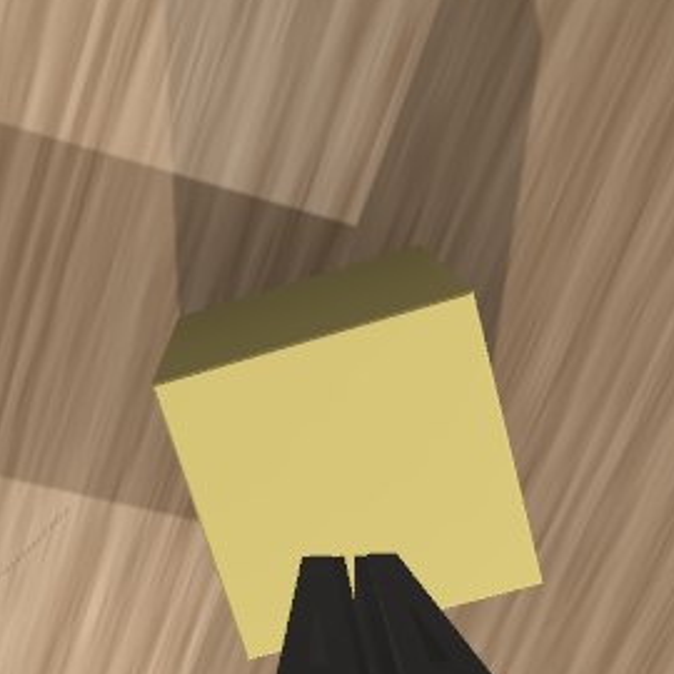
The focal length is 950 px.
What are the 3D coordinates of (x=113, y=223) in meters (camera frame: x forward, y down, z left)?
(0.170, -0.020, 0.040)

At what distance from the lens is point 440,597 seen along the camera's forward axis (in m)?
0.141

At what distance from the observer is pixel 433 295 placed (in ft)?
0.441

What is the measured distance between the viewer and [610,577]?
194mm

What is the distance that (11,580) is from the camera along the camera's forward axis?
0.184m

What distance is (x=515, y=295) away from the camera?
0.587 ft

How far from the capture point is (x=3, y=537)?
18.2cm

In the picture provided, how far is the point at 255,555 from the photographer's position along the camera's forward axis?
137 mm

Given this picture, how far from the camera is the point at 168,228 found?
0.561 ft
